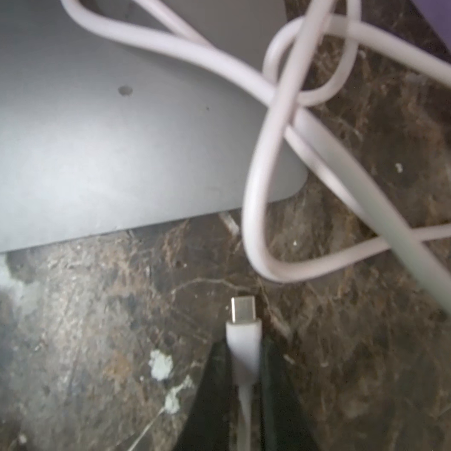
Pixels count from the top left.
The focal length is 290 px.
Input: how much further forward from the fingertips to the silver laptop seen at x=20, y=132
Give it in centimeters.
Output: It's 1.7 centimeters.
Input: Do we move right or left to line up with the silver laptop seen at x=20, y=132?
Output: Hmm, left.
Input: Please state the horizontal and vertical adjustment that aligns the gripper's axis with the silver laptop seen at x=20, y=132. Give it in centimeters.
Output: Shift 6.5 centimeters to the left and 6.6 centimeters up.
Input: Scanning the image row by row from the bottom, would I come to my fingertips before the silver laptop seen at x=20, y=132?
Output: Yes.
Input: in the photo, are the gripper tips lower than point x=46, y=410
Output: No.
